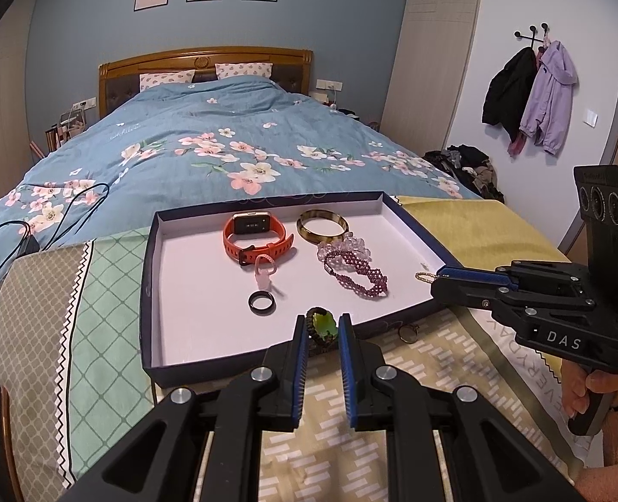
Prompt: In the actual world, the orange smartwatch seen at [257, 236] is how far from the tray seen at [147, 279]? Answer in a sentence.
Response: A string stretched from the orange smartwatch seen at [257, 236] to the tray seen at [147, 279] would measure 5.2 inches.

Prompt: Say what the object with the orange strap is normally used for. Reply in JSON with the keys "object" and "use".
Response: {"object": "smartwatch or fitness band", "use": "worn on the wrist to tell the time and track activity"}

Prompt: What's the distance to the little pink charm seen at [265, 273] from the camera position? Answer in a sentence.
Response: The distance between the lens and the little pink charm seen at [265, 273] is 9.2 inches.

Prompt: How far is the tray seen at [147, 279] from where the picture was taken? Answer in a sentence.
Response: The estimated depth of the tray seen at [147, 279] from the camera is 7.5 inches.

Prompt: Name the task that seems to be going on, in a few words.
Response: Sorting jewelry with grippers

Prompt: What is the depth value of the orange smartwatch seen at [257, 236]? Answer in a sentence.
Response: The distance between the lens and the orange smartwatch seen at [257, 236] is 11.4 inches.

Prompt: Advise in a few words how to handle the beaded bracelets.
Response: Grip gently and avoid pulling the string

